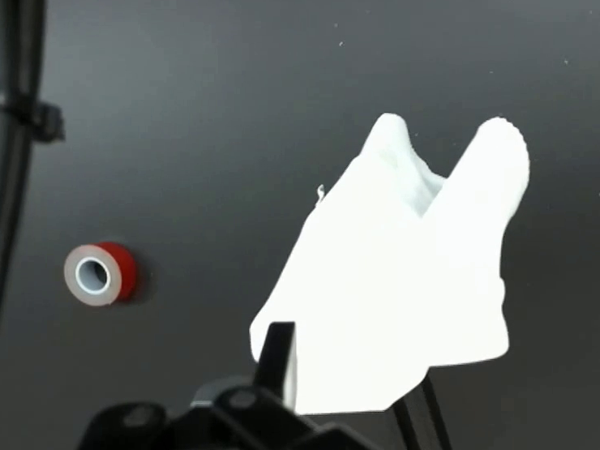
the tape width, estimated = 59 mm
the white cloth vs the tape farther = the tape
